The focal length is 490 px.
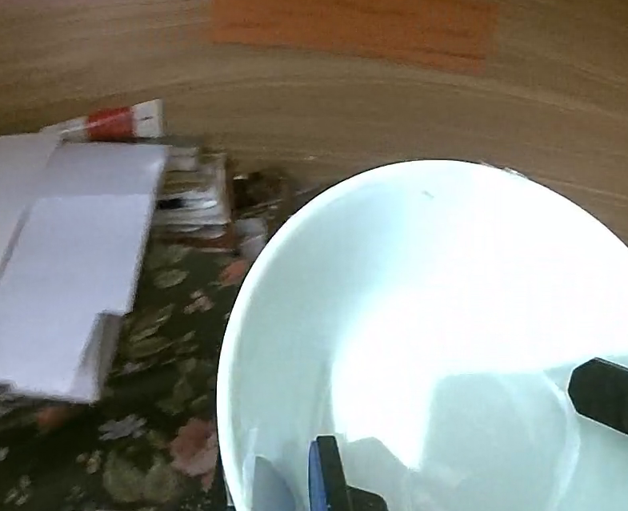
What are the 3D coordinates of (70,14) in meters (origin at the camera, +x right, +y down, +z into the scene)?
(-0.162, -0.173, 0.280)

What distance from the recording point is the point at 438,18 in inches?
12.73

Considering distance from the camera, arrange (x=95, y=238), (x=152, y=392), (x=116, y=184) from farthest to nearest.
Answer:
(x=152, y=392) > (x=116, y=184) > (x=95, y=238)

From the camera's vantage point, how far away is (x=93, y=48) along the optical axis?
0.298 metres

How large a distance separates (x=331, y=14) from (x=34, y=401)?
0.319 meters

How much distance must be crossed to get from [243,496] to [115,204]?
175mm

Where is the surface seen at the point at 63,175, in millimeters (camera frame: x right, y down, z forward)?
(-129, -46, 231)

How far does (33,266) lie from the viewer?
0.632 feet

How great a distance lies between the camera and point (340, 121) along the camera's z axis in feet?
1.189

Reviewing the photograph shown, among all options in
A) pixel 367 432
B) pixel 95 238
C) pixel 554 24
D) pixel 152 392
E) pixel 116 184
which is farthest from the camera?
pixel 554 24

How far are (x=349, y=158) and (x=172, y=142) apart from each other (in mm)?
135

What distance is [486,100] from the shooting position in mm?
366

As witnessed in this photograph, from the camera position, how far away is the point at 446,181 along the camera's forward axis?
0.465 feet

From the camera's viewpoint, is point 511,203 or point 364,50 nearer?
point 511,203

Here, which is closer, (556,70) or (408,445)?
(408,445)

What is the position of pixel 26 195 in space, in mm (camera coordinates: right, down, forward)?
(-144, -35, 218)

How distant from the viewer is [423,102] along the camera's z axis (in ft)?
1.184

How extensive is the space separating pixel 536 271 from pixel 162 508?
0.222 meters

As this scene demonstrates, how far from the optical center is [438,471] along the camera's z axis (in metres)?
0.132

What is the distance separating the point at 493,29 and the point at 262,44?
17.3 centimetres

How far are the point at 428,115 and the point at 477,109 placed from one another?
4.2cm

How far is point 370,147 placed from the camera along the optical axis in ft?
1.239

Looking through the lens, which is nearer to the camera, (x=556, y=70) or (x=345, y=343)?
(x=345, y=343)
